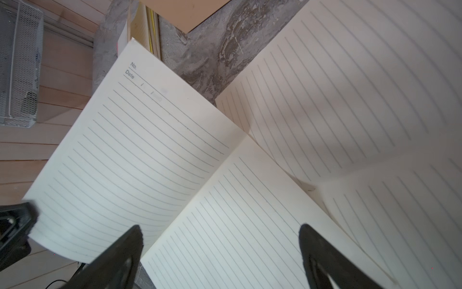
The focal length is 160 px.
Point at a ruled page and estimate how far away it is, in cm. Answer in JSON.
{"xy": [148, 141], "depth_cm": 16.0}
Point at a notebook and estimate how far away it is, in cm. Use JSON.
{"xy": [345, 98], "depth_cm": 13.4}
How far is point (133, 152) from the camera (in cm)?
16.0
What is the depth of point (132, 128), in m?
0.155
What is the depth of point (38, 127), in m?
0.533
